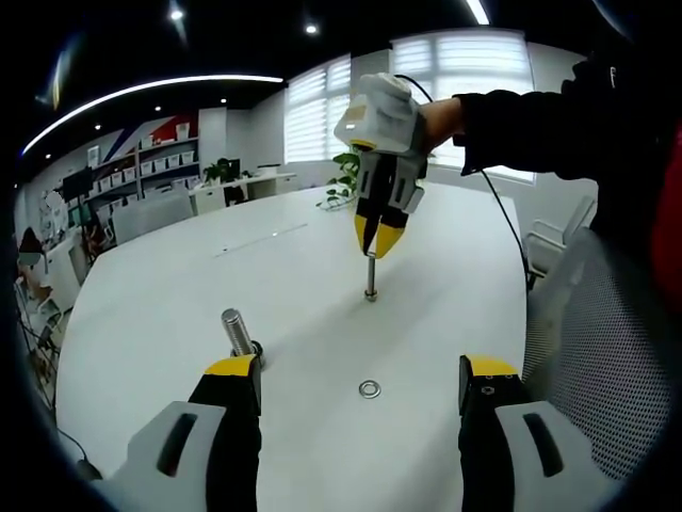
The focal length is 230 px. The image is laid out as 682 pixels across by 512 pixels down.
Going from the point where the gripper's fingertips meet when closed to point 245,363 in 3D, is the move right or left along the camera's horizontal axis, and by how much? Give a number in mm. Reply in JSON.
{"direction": "left", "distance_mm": 59}

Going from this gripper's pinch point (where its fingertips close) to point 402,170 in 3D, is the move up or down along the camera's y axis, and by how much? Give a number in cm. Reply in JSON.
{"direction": "up", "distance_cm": 15.4}

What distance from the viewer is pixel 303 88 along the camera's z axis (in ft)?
10.867

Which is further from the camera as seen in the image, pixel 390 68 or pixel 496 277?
pixel 390 68

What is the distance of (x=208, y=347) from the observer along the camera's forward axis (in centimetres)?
21.1

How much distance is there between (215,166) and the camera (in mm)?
2948

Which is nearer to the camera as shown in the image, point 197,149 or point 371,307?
point 371,307

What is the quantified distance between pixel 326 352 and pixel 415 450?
135mm

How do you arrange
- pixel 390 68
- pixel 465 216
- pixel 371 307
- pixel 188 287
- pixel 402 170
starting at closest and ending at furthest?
pixel 402 170 < pixel 371 307 < pixel 188 287 < pixel 465 216 < pixel 390 68

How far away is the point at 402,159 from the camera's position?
216 millimetres

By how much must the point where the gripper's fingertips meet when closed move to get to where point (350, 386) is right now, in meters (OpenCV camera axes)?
(-0.009, 0.056, 0.068)

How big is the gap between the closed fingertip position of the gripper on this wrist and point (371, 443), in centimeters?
8.3

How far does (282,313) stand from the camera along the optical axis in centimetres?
28.1

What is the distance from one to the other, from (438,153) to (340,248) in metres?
2.325

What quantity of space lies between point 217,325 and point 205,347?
41 millimetres

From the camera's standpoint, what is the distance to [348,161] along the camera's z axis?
0.838 m

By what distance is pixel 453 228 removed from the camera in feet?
2.030

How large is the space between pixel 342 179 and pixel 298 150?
3647 millimetres

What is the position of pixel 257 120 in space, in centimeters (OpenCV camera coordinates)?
(-252.9, -360.9, 456.1)

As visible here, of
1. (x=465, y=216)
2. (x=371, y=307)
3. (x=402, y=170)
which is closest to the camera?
(x=402, y=170)

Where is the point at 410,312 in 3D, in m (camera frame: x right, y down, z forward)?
(0.072, 0.067, 0.284)

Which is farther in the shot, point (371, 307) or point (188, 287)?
point (188, 287)

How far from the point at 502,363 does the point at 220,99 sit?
22.334 ft

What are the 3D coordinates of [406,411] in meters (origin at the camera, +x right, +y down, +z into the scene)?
(0.043, 0.127, 0.157)

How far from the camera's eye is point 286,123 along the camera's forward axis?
12.819 feet

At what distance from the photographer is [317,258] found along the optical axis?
1.423ft

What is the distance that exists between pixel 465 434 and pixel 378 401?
0.390 ft
